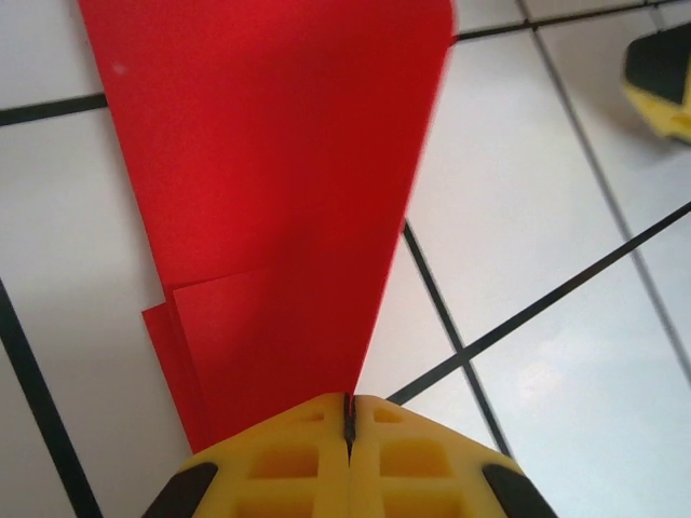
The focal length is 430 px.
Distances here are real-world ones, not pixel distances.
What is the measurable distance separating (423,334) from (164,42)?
0.346 feet

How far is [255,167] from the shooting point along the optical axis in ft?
0.367

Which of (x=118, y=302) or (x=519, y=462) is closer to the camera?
(x=118, y=302)

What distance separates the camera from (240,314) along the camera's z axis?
10.4 cm

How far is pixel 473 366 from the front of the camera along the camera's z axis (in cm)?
13.1

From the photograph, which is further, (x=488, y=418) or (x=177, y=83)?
(x=488, y=418)

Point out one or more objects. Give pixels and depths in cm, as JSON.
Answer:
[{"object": "folded bright red paper sheet", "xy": [281, 183], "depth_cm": 11.3}]

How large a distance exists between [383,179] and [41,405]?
0.100m

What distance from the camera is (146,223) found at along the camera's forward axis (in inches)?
3.95

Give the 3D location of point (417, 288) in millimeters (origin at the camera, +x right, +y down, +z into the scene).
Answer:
(22, 8, 128)

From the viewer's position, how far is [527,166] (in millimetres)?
158

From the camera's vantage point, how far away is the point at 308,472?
7.0 centimetres

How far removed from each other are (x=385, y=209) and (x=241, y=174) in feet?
0.140

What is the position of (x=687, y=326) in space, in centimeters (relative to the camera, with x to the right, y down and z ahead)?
(14.5, 2.7, 17.9)

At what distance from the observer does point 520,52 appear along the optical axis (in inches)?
6.67

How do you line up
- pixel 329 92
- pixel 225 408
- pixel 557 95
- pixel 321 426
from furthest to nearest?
pixel 557 95, pixel 329 92, pixel 225 408, pixel 321 426

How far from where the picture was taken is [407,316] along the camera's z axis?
125mm

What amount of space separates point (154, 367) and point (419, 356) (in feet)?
0.231
